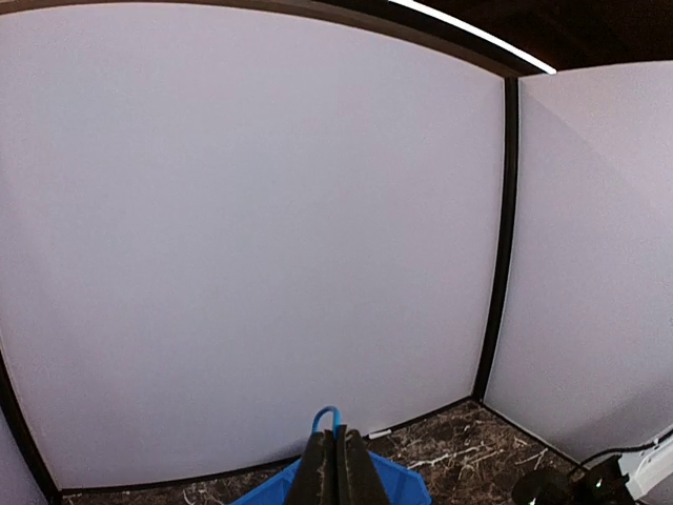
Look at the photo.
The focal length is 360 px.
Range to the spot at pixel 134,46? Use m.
0.468
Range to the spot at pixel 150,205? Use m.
0.544
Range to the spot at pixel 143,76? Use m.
0.490
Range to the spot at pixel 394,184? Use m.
0.743
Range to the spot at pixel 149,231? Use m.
0.551
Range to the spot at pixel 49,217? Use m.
0.468
